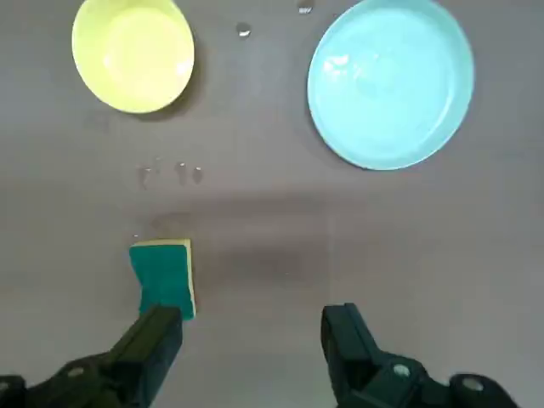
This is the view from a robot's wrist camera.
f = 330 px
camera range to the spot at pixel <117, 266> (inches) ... 17
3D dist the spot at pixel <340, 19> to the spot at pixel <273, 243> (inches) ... 10
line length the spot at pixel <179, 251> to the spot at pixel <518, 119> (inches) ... 17
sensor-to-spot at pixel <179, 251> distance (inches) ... 15
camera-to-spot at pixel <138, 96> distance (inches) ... 14
